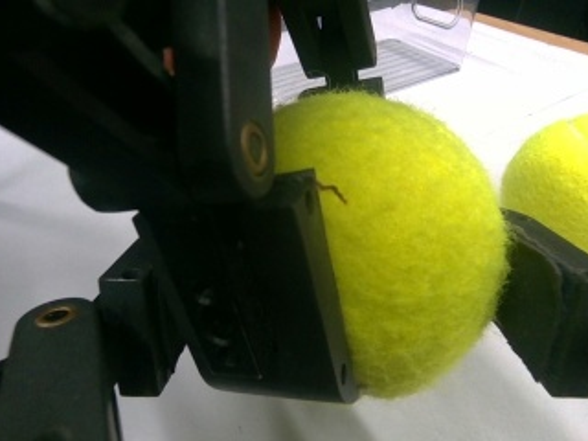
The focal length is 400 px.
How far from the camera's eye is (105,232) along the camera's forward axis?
0.20 metres

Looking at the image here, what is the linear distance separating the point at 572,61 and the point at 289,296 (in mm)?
418

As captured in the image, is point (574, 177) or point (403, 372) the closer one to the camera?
point (403, 372)

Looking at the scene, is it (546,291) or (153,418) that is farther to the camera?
(153,418)

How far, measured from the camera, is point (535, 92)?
1.009 feet

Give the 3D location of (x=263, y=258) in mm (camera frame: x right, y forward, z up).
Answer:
(-5, 62, -6)

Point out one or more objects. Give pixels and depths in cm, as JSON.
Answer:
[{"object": "yellow tennis ball", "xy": [407, 239], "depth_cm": 5.9}]

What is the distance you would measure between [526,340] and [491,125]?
23.1cm

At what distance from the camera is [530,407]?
131 millimetres

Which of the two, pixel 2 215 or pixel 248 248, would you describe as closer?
pixel 248 248

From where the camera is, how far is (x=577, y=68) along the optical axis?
1.116 ft

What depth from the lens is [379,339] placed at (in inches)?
2.50

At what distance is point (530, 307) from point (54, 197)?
231 millimetres

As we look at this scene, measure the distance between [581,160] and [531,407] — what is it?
9.0cm

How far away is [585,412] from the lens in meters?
0.13

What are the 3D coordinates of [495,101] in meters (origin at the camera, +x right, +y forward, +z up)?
(0.153, 0.297, 0.090)

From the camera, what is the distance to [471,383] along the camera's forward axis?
0.455ft

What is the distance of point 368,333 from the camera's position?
6.3 cm
